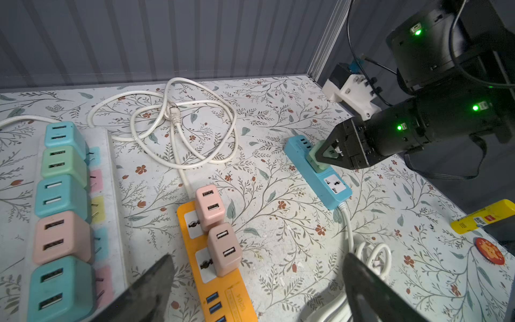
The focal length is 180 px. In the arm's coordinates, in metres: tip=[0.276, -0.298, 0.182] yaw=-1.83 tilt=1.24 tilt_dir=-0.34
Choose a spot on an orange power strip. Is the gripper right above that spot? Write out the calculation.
Orange power strip: pixel (226, 303)
Spot straight below the gripper: (226, 303)
Gap right in the image ≈ -0.001 m
Gap up in the image ≈ 0.000 m
Image right, in the arm's axes = (cos(yaw), sin(yaw)) = (cos(-1.83), sin(-1.83)) = (-0.256, -0.967)
Image up, in the arm's axes = (-sin(yaw), cos(yaw)) = (0.967, -0.256)
Move = gap right × image right + gap up × image up = -0.001 × (-0.256, -0.967) + 0.000 × (0.967, -0.256) = (0.000, 0.001) m
Target = tip + move = (0.276, -0.298) + (0.000, 0.001) = (0.276, -0.297) m
Length of the move = √(0.000² + 0.001²) = 0.001 m
Lined up (within 0.02 m)? 0.001 < 0.02, so yes
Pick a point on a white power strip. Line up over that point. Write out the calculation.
White power strip: pixel (110, 264)
Spot straight below the gripper: (226, 303)
Gap right in the image ≈ -0.127 m
Gap up in the image ≈ 0.027 m
Image right, in the arm's axes = (cos(yaw), sin(yaw)) = (cos(-1.83), sin(-1.83)) = (-0.256, -0.967)
Image up, in the arm's axes = (-sin(yaw), cos(yaw)) = (0.967, -0.256)
Move = gap right × image right + gap up × image up = -0.127 × (-0.256, -0.967) + 0.027 × (0.967, -0.256) = (0.059, 0.116) m
Target = tip + move = (0.276, -0.298) + (0.059, 0.116) = (0.335, -0.182) m
Length of the move = √(0.059² + 0.116²) = 0.130 m
Lined up before the move (within 0.02 m)? 0.130 ≥ 0.02, so no
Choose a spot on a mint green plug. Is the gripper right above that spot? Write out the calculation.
Mint green plug: pixel (61, 161)
Spot straight below the gripper: (226, 303)
Gap right in the image ≈ -0.200 m
Gap up in the image ≈ 0.107 m
Image right, in the arm's axes = (cos(yaw), sin(yaw)) = (cos(-1.83), sin(-1.83)) = (-0.256, -0.967)
Image up, in the arm's axes = (-sin(yaw), cos(yaw)) = (0.967, -0.256)
Move = gap right × image right + gap up × image up = -0.200 × (-0.256, -0.967) + 0.107 × (0.967, -0.256) = (0.155, 0.166) m
Target = tip + move = (0.276, -0.298) + (0.155, 0.166) = (0.431, -0.132) m
Length of the move = √(0.155² + 0.166²) = 0.227 m
Lined up (within 0.02 m)? 0.227 ≥ 0.02, so no
